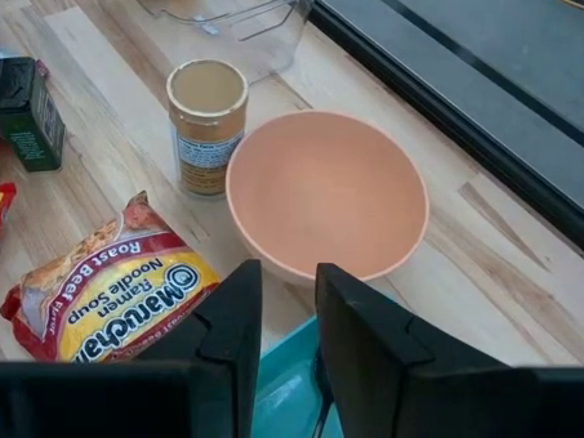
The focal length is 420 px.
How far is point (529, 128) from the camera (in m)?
1.704
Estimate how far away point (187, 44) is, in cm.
48.4
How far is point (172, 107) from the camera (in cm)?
29.1
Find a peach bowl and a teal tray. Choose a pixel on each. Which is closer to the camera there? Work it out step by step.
Peach bowl: at (326, 191), depth ≈ 37.0 cm
Teal tray: at (286, 403), depth ≈ 29.0 cm
Comparison: 29.0 < 37.0
Closer: teal tray
